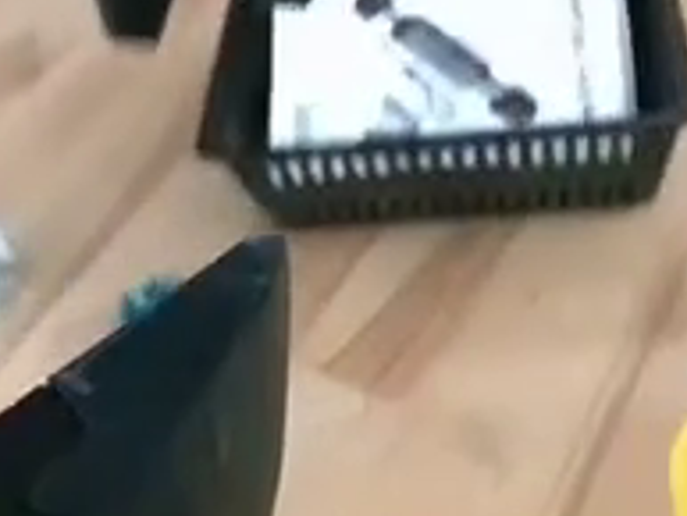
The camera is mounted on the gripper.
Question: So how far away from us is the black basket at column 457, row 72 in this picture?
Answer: Around 37.0 cm.

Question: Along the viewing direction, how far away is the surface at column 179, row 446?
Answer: I'd say 7.4 cm.

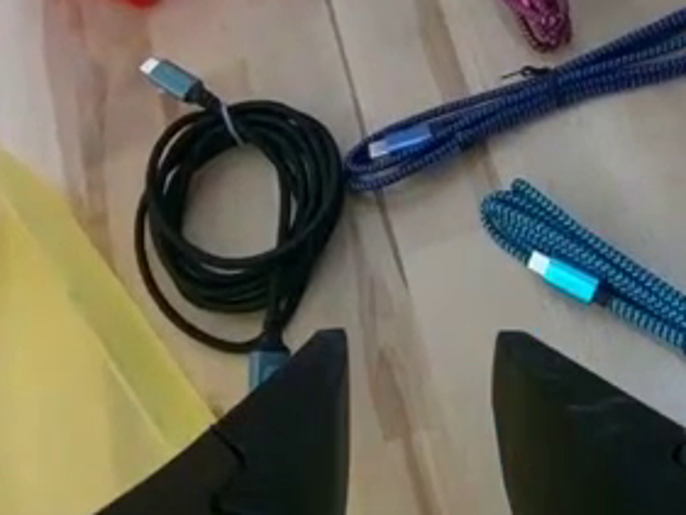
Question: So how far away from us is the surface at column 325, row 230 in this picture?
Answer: Around 30.2 cm.

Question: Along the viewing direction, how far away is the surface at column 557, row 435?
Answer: I'd say 8.1 cm.

